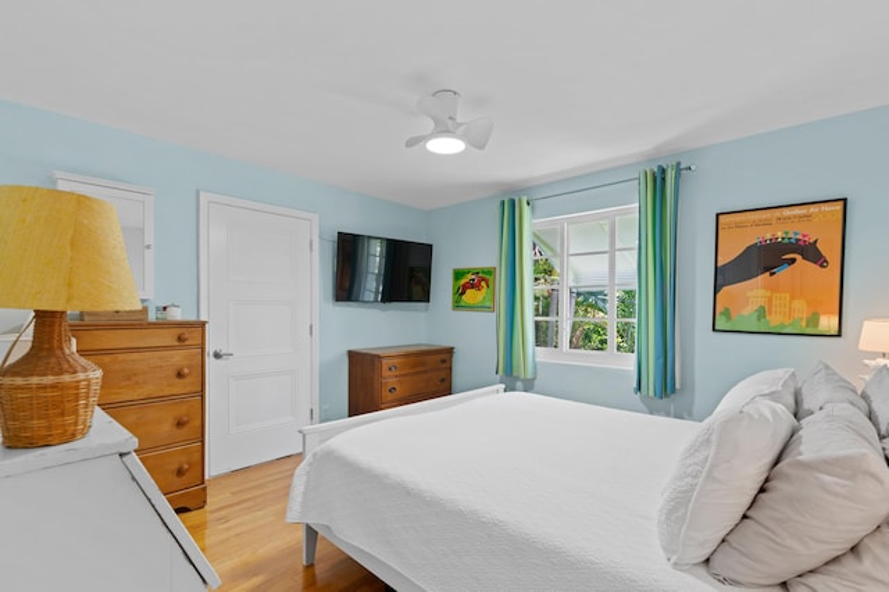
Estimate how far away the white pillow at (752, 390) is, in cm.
189.6
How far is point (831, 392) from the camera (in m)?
1.732
